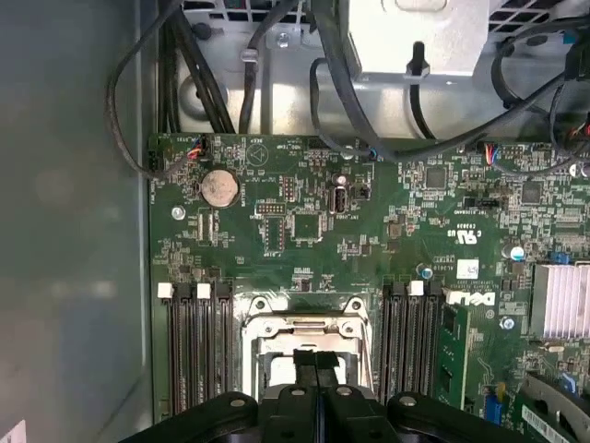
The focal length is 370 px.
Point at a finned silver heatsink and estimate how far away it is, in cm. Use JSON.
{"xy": [562, 299], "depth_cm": 21.0}
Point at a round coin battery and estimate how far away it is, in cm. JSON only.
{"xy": [219, 187], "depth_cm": 20.0}
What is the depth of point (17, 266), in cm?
10.2
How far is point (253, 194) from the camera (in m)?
0.208
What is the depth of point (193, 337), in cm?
21.2
